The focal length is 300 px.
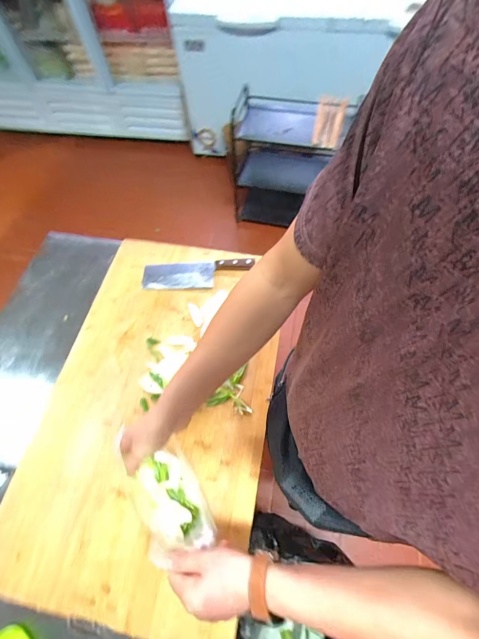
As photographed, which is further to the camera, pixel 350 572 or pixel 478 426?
pixel 350 572

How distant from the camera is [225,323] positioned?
1.386ft

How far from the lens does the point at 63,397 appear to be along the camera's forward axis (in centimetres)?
72.2

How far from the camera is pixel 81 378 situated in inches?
29.06

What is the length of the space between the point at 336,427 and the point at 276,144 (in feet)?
5.429

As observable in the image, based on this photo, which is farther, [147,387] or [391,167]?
[147,387]

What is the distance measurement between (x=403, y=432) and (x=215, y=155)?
2508mm

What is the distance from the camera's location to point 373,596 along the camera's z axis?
1.050ft

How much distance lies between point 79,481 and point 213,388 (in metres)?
0.431

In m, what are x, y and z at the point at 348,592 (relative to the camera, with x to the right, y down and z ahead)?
(0.119, 0.300, 0.330)

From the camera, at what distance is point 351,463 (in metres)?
0.332

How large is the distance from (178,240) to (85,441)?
232.6 centimetres

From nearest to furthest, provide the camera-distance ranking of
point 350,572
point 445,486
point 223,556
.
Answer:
point 445,486 → point 350,572 → point 223,556

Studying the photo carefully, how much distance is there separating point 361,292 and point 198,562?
402 mm

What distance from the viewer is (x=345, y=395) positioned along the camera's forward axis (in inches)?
12.74

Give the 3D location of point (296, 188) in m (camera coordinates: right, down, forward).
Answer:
(0.354, -0.816, 1.867)

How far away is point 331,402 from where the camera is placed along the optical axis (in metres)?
0.347

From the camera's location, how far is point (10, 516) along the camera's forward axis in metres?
0.626

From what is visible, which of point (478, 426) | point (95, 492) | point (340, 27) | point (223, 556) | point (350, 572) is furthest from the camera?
point (340, 27)

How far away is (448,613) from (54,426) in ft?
2.471

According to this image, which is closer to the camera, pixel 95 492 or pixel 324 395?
pixel 324 395

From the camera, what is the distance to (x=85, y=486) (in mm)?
638

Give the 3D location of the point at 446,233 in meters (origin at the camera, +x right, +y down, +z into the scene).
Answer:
(0.133, -0.055, 0.193)
